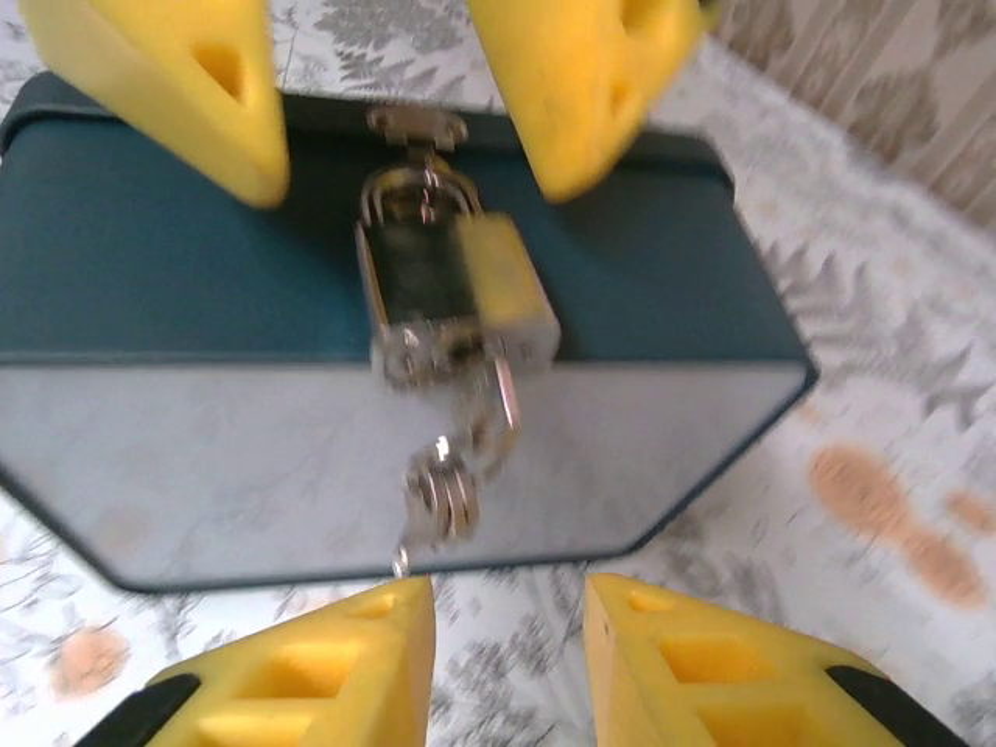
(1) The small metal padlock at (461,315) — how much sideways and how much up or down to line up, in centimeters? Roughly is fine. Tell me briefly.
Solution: 1 centimeter left and 4 centimeters up.
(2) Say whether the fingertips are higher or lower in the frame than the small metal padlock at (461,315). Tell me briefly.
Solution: In the frame, the fingertips appear lower than the small metal padlock at (461,315).
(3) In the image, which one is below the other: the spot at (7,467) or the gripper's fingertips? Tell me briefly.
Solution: The gripper's fingertips appear below the spot at (7,467) in the image.
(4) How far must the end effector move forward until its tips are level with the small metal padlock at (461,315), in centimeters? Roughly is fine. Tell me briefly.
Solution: 2 centimeters.
